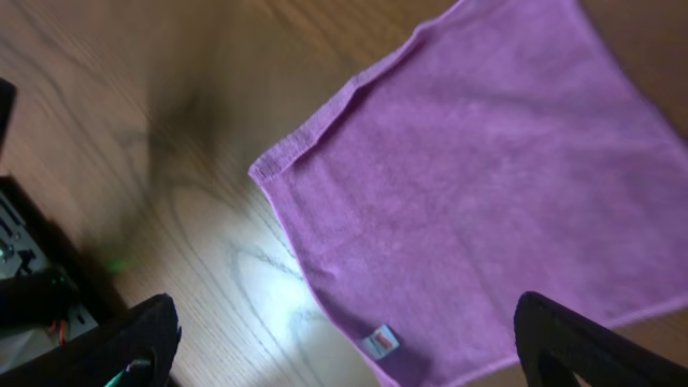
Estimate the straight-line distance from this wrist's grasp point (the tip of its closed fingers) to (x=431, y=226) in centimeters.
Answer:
22.0

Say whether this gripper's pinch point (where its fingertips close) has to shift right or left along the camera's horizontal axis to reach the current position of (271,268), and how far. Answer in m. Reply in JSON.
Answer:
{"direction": "left", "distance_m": 0.069}

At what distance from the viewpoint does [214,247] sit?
37.2 cm

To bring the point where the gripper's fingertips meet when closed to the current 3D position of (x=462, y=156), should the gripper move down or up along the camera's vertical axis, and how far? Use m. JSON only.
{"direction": "up", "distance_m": 0.065}

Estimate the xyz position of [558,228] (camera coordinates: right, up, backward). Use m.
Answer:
(0.170, -0.028, -0.270)

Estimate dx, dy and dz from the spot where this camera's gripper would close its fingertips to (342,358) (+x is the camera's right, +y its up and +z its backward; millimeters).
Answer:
(2, -120, -229)

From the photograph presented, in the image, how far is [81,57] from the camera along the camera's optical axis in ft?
1.46

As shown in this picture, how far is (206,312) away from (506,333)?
294 mm

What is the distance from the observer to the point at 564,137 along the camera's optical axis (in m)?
0.27

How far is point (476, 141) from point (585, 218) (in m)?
0.10

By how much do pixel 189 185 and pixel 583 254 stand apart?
376 millimetres

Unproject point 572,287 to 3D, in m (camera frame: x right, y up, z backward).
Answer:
(0.178, -0.073, -0.266)

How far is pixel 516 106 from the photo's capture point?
0.921 ft

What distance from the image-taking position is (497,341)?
0.924ft

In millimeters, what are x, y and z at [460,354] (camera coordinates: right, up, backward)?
(100, -136, -290)

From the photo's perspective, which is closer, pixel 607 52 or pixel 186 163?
pixel 607 52

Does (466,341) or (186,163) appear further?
(186,163)

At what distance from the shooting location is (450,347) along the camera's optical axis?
29.3 cm

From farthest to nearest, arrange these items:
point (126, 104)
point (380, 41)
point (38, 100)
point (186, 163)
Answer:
point (38, 100), point (126, 104), point (186, 163), point (380, 41)

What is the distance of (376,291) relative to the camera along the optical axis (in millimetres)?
314

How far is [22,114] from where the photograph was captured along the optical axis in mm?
479

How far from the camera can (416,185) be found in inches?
12.00

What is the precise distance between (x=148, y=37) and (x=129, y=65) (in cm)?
4.2

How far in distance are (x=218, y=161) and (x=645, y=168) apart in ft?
1.23

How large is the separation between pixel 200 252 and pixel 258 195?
95 mm

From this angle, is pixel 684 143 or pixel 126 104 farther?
pixel 126 104

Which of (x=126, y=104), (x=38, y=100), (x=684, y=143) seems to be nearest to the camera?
(x=684, y=143)
